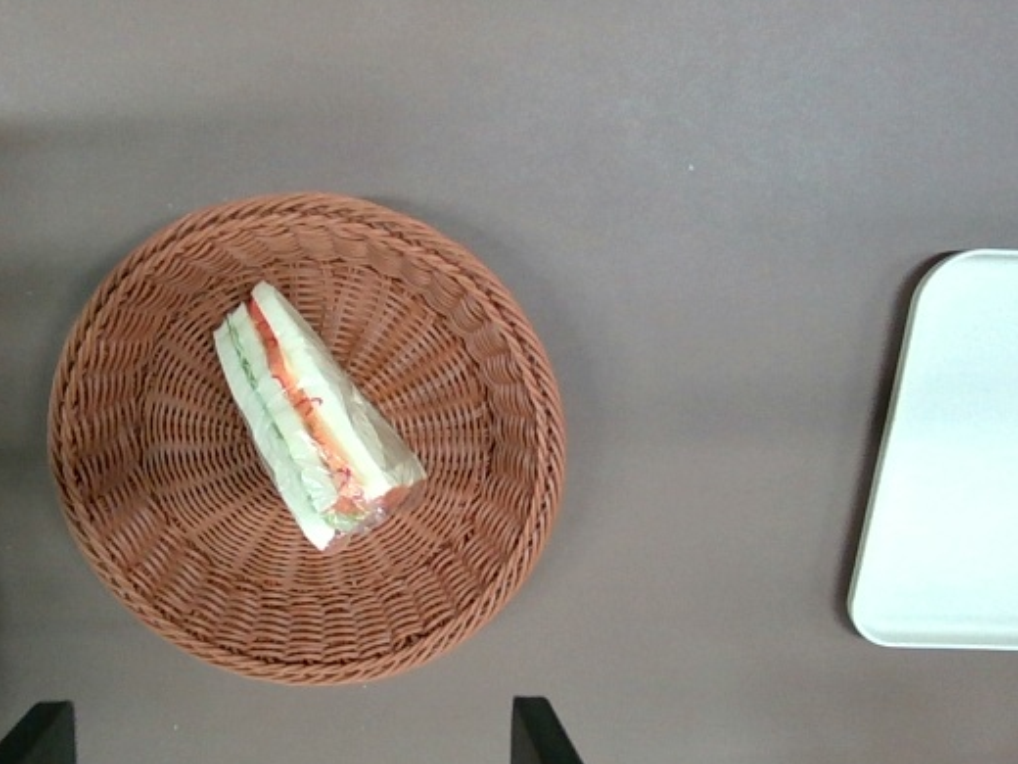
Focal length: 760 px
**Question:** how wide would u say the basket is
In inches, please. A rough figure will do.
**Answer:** 11 inches

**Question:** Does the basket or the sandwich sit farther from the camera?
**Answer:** the basket

